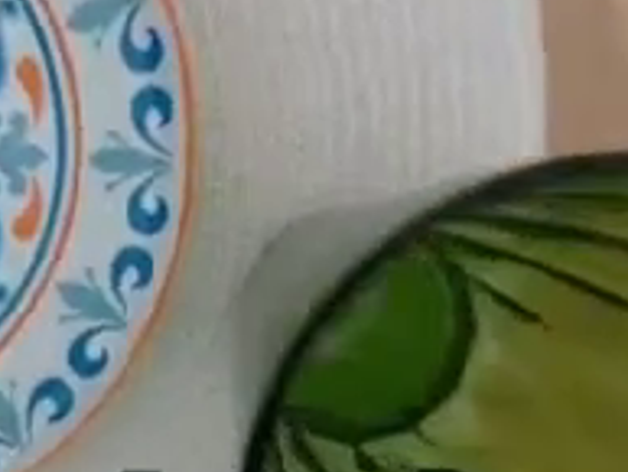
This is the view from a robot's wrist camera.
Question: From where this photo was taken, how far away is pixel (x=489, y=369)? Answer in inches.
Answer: 10.6

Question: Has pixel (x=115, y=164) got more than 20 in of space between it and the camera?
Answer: No.

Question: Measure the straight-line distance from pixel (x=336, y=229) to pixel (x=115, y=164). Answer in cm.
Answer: 5.8

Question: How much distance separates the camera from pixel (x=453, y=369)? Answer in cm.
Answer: 27.3

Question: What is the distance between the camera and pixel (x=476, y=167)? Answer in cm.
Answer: 28.4

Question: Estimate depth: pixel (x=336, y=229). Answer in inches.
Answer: 10.6

